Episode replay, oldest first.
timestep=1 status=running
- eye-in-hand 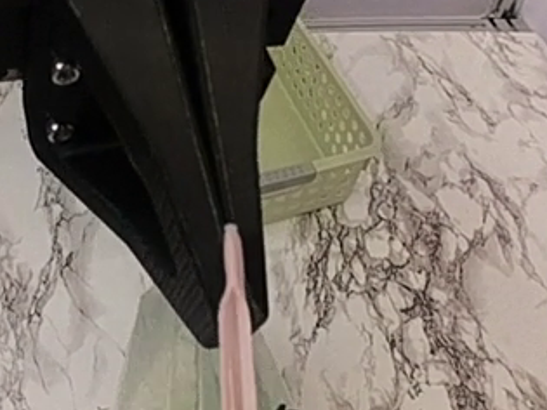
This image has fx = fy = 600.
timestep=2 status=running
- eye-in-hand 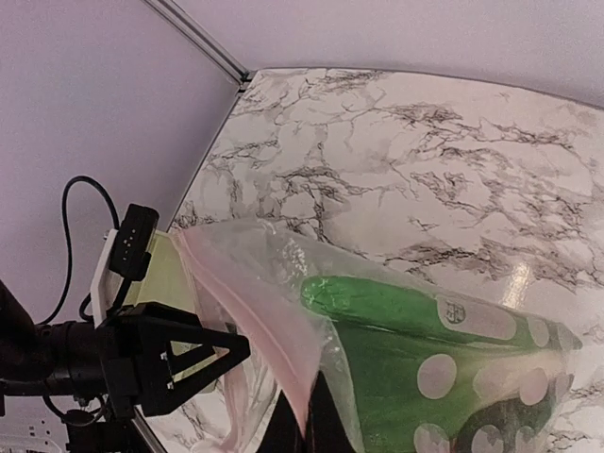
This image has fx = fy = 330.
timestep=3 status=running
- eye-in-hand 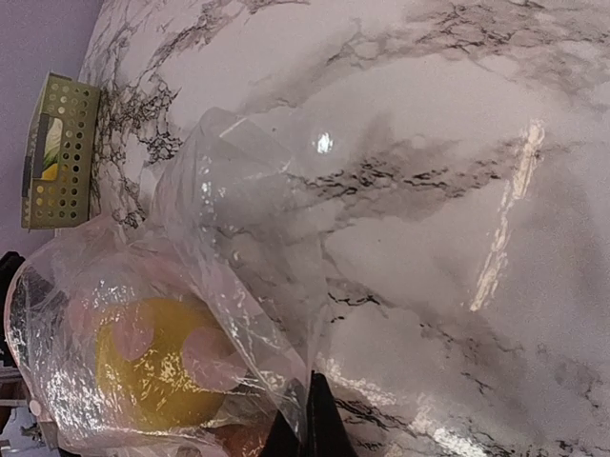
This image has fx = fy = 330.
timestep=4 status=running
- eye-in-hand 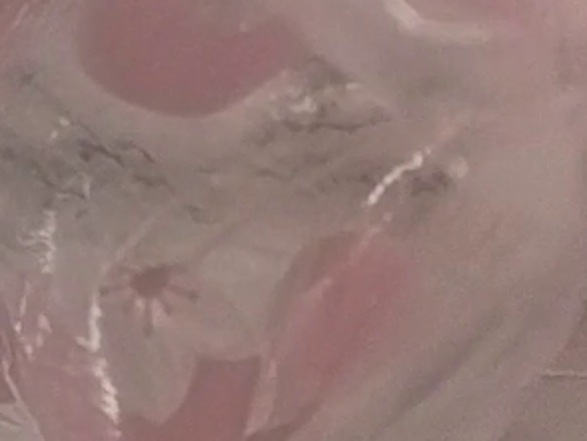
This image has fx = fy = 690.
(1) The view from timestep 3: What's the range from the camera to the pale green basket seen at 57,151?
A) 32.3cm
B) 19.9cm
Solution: A
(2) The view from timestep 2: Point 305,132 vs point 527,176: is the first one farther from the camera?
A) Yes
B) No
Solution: A
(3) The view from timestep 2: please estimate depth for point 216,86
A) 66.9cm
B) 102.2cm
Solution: A
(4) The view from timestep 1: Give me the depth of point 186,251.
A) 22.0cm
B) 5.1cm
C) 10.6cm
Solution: C
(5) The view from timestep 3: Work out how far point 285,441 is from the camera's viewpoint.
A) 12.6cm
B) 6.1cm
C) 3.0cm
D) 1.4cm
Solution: B
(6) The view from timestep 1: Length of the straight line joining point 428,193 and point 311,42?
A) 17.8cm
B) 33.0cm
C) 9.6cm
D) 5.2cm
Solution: A
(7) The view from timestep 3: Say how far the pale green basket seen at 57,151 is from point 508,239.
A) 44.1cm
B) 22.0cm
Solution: A
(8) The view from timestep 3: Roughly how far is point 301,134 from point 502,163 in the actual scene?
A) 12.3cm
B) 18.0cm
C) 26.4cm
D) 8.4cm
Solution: D
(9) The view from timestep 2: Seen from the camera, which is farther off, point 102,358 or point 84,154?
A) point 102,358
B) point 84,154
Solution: B
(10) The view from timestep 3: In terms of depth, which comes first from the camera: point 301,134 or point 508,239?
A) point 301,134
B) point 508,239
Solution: B
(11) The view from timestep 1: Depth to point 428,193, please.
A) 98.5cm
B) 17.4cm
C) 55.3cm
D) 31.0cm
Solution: C
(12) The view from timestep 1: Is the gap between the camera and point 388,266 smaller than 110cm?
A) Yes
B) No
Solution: A
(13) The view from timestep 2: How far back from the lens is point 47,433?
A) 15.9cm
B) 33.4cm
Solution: B
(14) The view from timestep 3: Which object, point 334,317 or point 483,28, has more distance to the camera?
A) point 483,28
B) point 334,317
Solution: B
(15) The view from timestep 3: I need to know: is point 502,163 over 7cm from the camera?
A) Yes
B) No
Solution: A
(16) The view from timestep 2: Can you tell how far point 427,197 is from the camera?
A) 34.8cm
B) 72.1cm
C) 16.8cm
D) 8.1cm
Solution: A
